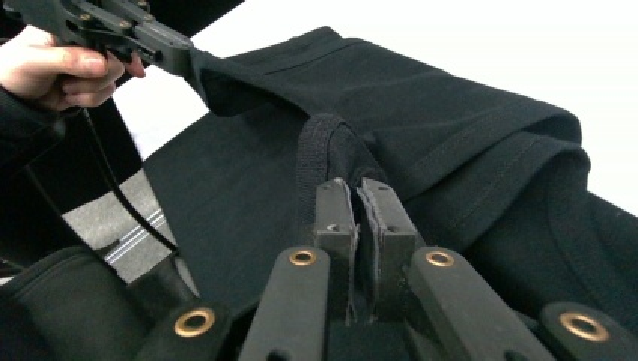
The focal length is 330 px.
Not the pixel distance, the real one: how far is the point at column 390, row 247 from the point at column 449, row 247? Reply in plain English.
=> The segment joining the point at column 390, row 247 and the point at column 449, row 247 has a length of 0.088 m.
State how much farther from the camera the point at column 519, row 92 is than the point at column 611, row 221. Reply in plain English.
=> Relative to the point at column 611, row 221, the point at column 519, row 92 is further back by 0.067 m.
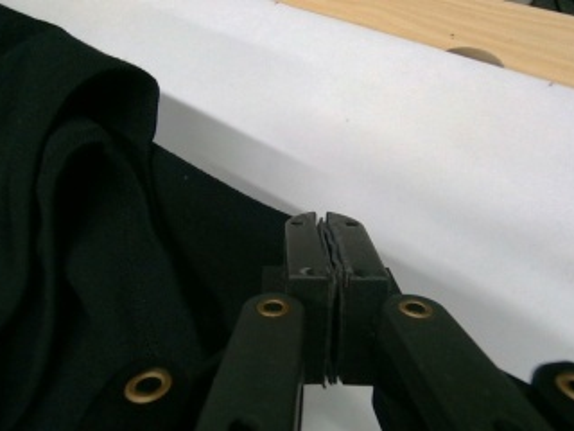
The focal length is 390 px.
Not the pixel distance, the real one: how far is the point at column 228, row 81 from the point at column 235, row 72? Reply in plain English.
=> The segment joining the point at column 228, row 81 and the point at column 235, row 72 has a length of 0.009 m.
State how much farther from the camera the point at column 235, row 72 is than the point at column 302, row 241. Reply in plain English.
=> Relative to the point at column 302, row 241, the point at column 235, row 72 is further back by 0.175 m.
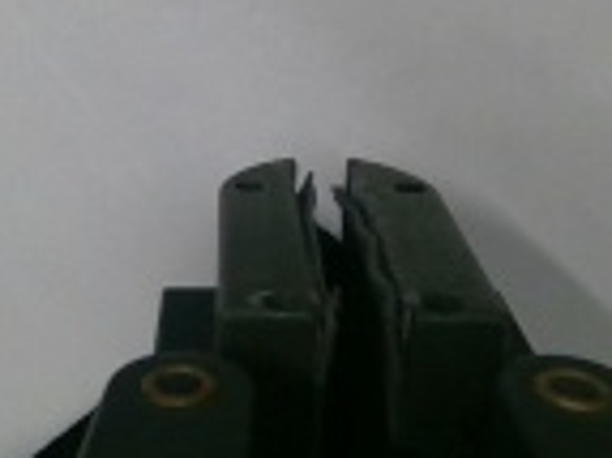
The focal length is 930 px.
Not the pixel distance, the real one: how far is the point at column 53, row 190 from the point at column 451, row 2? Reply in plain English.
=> The segment joining the point at column 53, row 190 and the point at column 451, row 2 has a length of 0.059 m.
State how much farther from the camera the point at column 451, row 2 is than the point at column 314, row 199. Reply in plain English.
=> Relative to the point at column 314, row 199, the point at column 451, row 2 is further back by 0.031 m.
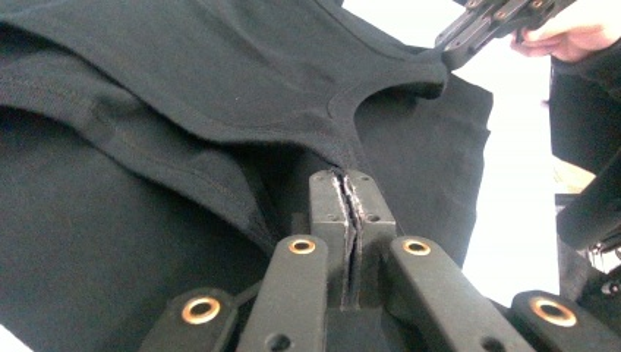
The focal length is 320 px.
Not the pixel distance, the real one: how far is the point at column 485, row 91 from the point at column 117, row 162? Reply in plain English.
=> The segment joining the point at column 485, row 91 and the point at column 117, row 162 has a length of 0.338 m.
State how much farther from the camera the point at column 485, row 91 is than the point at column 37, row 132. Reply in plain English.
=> Relative to the point at column 37, row 132, the point at column 485, row 91 is further back by 0.174 m.
